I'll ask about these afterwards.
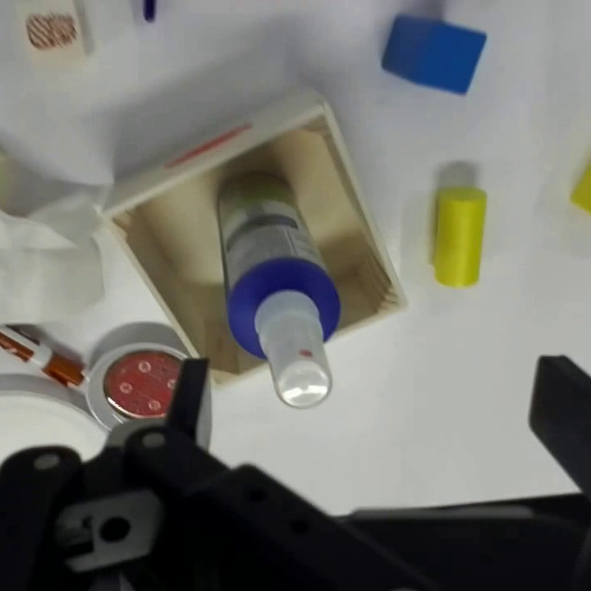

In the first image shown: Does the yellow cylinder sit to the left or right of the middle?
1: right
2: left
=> 1
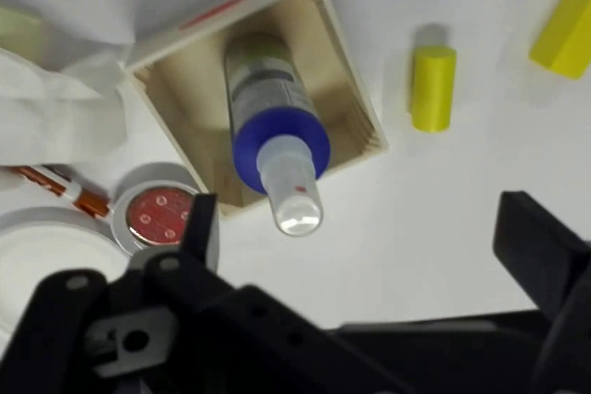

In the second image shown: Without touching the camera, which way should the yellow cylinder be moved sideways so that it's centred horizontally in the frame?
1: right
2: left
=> 2
